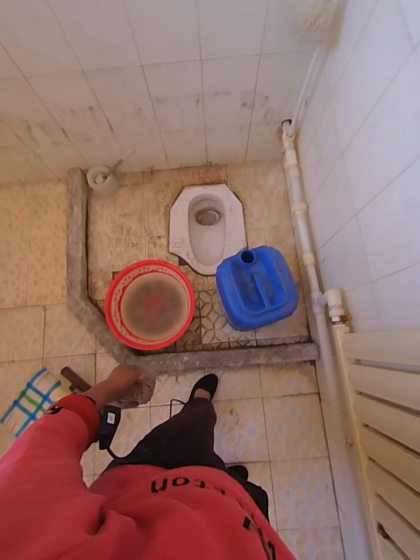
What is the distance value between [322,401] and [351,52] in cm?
120.3

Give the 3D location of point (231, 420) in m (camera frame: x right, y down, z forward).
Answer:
(0.092, 0.597, 1.155)

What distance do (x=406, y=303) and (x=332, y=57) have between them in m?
0.75

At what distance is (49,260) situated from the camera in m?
1.32

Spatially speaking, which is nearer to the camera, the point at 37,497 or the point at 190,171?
the point at 37,497

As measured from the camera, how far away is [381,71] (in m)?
0.61

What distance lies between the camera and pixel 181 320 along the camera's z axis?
1242mm

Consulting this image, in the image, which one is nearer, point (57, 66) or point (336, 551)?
point (57, 66)

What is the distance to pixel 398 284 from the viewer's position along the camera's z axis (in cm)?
62.0

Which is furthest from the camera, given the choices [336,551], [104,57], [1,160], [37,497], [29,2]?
[1,160]

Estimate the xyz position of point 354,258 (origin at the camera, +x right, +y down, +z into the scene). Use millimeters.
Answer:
(420, -62, 791)

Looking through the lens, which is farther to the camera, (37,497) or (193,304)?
(193,304)

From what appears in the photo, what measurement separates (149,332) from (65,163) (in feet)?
2.96

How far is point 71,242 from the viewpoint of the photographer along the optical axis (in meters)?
1.25

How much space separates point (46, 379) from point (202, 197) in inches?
41.06

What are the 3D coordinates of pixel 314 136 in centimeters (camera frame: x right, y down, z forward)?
(38.0, -52.2, 98.8)

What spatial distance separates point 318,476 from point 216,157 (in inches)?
58.70

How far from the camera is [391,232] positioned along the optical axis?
24.82 inches

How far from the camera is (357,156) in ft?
2.41

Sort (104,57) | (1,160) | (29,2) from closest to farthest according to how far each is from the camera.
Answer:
1. (29,2)
2. (104,57)
3. (1,160)

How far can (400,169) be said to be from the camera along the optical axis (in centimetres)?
59.0

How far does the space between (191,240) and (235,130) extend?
57.0cm

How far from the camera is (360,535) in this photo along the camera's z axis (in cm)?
83.2
